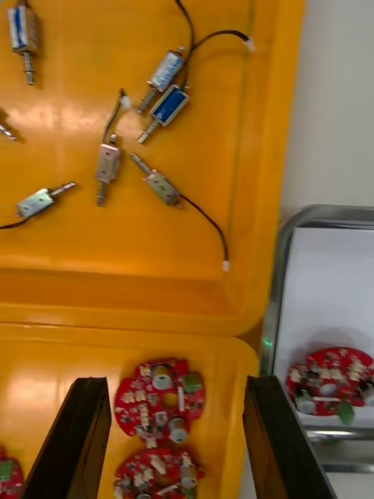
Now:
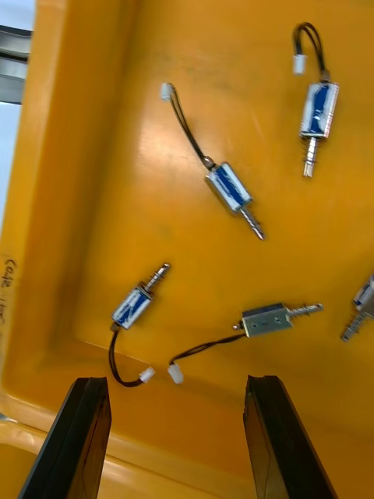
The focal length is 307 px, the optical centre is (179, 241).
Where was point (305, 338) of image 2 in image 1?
[76, 213]
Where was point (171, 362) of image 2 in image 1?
out of view
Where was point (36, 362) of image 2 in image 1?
out of view
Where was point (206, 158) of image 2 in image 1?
out of view
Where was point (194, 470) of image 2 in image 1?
out of view
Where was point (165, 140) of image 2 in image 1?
out of view
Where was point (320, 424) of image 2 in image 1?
[104, 276]
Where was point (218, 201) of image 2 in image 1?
out of view
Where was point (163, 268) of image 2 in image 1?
out of view
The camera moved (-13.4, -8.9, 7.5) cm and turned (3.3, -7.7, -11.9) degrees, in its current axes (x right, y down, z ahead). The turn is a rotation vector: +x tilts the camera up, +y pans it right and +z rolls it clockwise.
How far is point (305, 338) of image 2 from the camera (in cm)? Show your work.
In image 1: (76, 213)
Lens distortion: small
Corrected for the turn = (76, 213) rotated by (-3.3, 7.7, 11.9) degrees = (126, 216)
Parallax in x = 126 - 305 = -179 px
Pixels from centre = 126 - 179 = -53 px
Depth = (focal length · move right - pixels from centre · move ahead) / parallax = (307 · (-13.4) - (-53) · 7.5) / (-179) = (-4113.8 - (-397.5)) / (-179) = -3716.3 / (-179) = 20.8 cm
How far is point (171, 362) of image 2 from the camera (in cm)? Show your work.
In image 1: out of view, so can't triangulate
Estimated depth ≈ 22.2 cm
